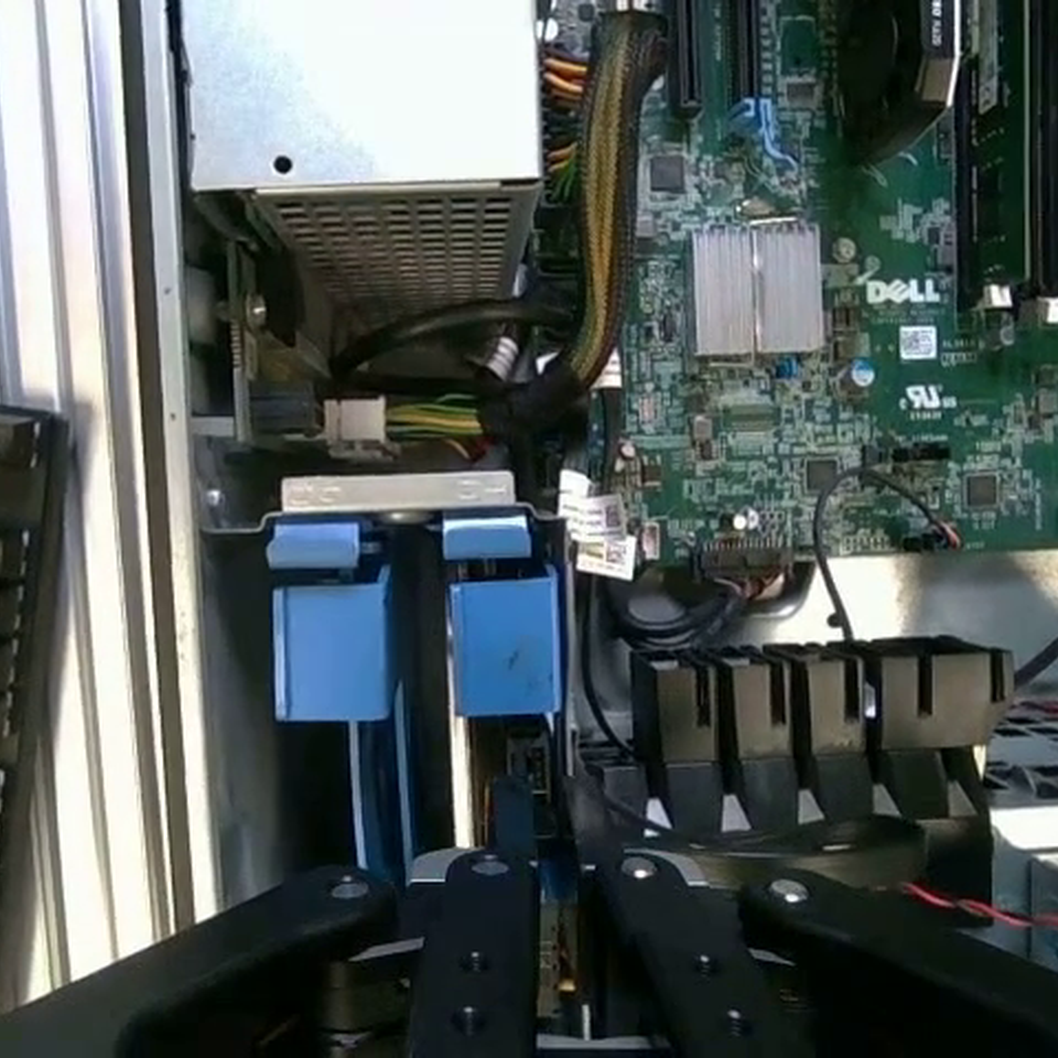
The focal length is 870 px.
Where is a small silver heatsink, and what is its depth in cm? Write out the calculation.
Location: (757, 274)
Edge pixels: (692, 296), (820, 291)
Apparent span = sqrt((820 - 692)^2 + (296 - 291)^2) = 128 px
True span: about 4.2 cm
Depth = focal length * true span / apparent span = 870 * 4.2 / 128 = 28.5 cm
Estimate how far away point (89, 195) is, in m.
0.32
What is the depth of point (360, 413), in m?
0.22
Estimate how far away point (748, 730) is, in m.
0.23
